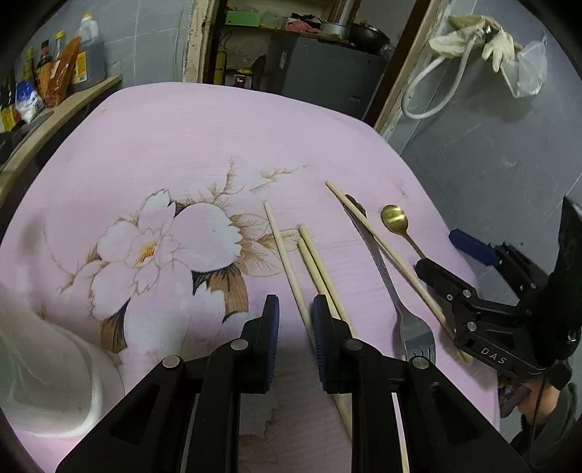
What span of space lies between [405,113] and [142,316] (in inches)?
33.03

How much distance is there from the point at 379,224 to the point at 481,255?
0.11 meters

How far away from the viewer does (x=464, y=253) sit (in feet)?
0.63

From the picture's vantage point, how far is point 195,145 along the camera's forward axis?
178 millimetres

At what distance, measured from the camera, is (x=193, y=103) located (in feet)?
0.73

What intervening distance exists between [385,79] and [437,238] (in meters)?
0.83

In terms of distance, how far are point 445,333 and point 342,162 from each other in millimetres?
190

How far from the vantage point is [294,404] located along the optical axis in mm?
92

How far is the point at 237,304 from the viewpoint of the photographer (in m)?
0.12

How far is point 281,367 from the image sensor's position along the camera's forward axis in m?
0.10

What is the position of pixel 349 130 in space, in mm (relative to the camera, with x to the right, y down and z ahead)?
(82, -163, 280)

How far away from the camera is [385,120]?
0.72 m

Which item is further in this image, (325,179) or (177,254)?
(325,179)

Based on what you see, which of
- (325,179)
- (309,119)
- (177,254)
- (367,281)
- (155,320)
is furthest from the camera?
(309,119)

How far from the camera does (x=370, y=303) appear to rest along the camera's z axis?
0.13m

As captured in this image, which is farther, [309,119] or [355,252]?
[309,119]

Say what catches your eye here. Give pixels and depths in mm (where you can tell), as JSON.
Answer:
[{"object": "pink cloth", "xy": [182, 145], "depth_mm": 174}, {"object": "white container", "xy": [43, 363]}]

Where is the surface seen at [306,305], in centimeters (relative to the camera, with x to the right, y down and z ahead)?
(0.8, 3.4, 12.6)
